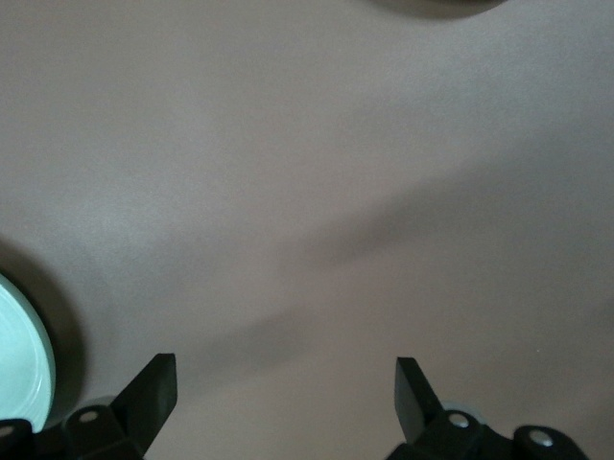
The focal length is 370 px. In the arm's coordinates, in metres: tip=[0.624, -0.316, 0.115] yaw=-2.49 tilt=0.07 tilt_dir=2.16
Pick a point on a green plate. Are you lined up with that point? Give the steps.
Green plate: pixel (17, 356)
Spot straight below the gripper: (297, 290)
Offset right in the picture ≈ -0.216 m
Offset up in the picture ≈ -0.048 m
Picture right, in the arm's axes = (cos(yaw), sin(yaw)) = (cos(-2.49), sin(-2.49)) = (-0.795, -0.606)
Picture up, in the arm's axes = (-sin(yaw), cos(yaw)) = (0.606, -0.795)
Move = offset right * picture right + offset up * picture up = -0.216 * (-0.795, -0.606) + (-0.048) * (0.606, -0.795) = (0.143, 0.169) m
Goal = tip + move = (0.624, -0.316) + (0.143, 0.169) = (0.767, -0.147) m
Distance to move = sqrt(0.143^2 + 0.169^2) = 0.221 m
Lined up (within 0.02 m)? 0.221 >= 0.02, so no
